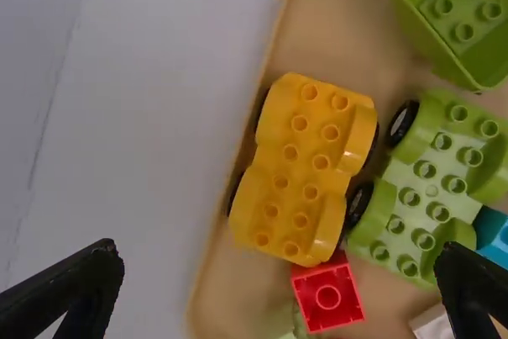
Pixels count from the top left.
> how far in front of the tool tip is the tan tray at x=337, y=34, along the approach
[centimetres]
12.8cm more.
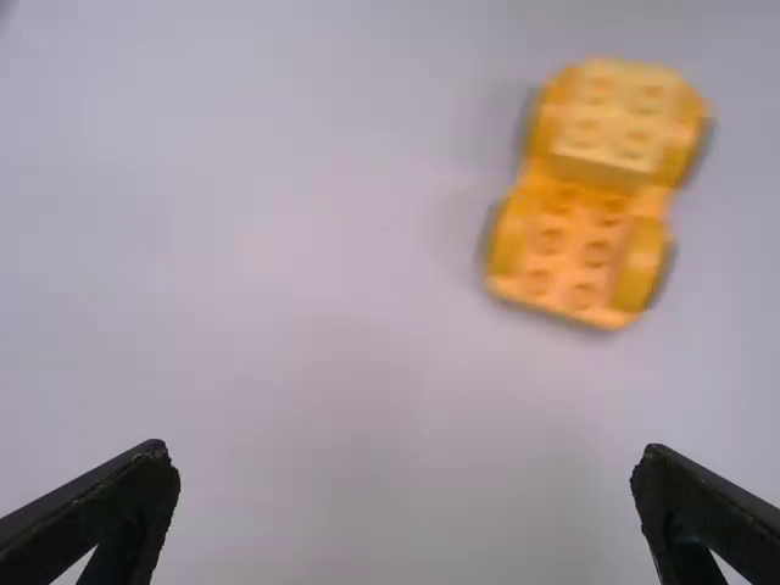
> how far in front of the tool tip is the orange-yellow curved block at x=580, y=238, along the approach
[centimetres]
9.4cm more.
